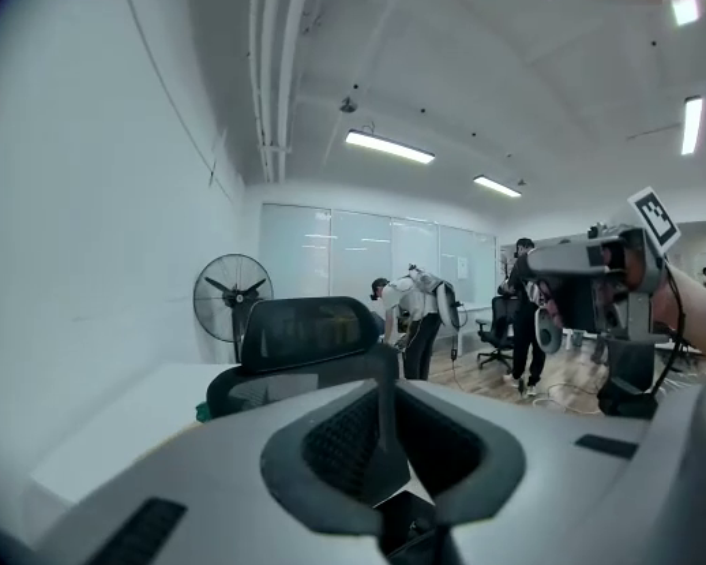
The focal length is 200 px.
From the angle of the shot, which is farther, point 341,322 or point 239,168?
point 239,168

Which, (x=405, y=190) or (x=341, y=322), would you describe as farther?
(x=405, y=190)

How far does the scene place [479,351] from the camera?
9.640ft

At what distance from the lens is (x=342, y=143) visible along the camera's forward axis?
2995 mm

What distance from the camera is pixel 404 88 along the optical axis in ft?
6.661

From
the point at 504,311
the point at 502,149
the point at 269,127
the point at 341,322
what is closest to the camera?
the point at 341,322

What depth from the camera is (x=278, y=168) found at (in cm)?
263.3

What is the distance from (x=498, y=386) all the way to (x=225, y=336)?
2.902m

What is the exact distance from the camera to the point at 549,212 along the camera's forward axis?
3128 mm

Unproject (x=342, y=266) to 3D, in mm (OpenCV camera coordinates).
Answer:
(-171, -256, 3366)

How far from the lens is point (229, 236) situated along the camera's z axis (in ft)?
7.612

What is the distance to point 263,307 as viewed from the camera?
1.598ft

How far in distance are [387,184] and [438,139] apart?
1194mm

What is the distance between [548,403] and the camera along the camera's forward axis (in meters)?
1.305

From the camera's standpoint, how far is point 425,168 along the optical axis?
3548mm

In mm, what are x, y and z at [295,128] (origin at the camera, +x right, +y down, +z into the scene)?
(-961, -2348, 2723)

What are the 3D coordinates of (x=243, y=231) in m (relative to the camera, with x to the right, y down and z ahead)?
(-1.633, -0.741, 2.874)

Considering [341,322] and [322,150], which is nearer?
[341,322]

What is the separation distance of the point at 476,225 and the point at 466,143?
2072 millimetres

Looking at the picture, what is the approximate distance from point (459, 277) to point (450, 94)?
134.22 inches

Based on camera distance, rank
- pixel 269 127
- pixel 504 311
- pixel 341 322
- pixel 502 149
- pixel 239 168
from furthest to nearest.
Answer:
pixel 502 149 > pixel 239 168 > pixel 504 311 > pixel 269 127 > pixel 341 322

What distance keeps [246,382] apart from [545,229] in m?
5.451

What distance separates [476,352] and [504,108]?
12.669 feet
